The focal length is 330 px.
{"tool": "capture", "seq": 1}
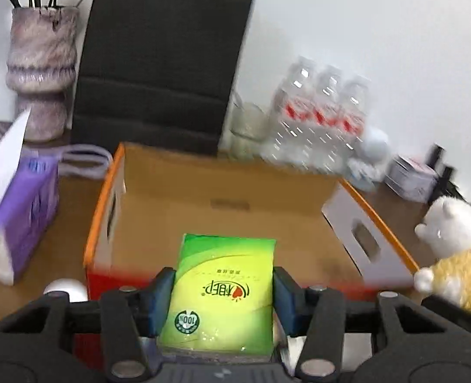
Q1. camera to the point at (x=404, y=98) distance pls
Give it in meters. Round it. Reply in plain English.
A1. Judging by eye, the point at (x=404, y=98) is 0.65 meters from the camera.

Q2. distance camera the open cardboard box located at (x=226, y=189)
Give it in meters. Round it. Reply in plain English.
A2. Measured from the camera, the open cardboard box located at (x=226, y=189) is 0.45 meters away.

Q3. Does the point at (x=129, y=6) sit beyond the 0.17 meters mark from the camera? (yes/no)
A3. yes

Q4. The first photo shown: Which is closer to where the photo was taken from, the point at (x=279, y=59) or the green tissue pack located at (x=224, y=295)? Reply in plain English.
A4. Comparing the point at (x=279, y=59) with the green tissue pack located at (x=224, y=295), the nearer to the camera is the green tissue pack located at (x=224, y=295).

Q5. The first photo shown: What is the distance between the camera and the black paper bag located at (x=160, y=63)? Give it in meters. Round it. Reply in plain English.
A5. Relative to the camera, the black paper bag located at (x=160, y=63) sits at a depth of 0.46 meters.

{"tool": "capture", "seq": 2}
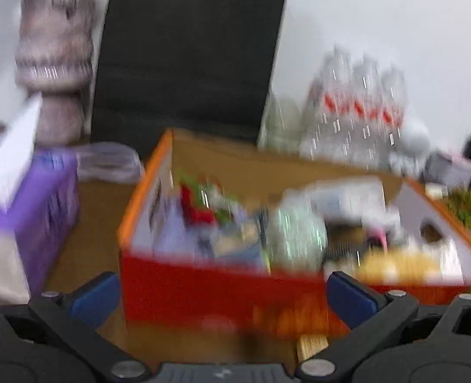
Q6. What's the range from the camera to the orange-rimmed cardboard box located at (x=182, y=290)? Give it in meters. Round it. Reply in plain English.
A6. Seen from the camera, the orange-rimmed cardboard box located at (x=182, y=290) lies at a depth of 0.19 meters.

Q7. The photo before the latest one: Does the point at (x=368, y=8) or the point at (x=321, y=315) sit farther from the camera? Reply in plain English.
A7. Of the point at (x=368, y=8) and the point at (x=321, y=315), the one farther from the camera is the point at (x=368, y=8).

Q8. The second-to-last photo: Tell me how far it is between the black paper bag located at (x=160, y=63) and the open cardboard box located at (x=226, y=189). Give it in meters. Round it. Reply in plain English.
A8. From the black paper bag located at (x=160, y=63) to the open cardboard box located at (x=226, y=189) it is 0.22 meters.

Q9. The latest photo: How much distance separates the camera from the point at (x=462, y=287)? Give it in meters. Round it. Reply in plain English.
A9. The camera sees the point at (x=462, y=287) at a depth of 0.20 meters.

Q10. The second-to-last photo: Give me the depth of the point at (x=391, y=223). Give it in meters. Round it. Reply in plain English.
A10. The photo places the point at (x=391, y=223) at a depth of 0.56 meters.

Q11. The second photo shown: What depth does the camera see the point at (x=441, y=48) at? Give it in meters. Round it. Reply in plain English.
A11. In camera coordinates, the point at (x=441, y=48) has a depth of 0.54 meters.

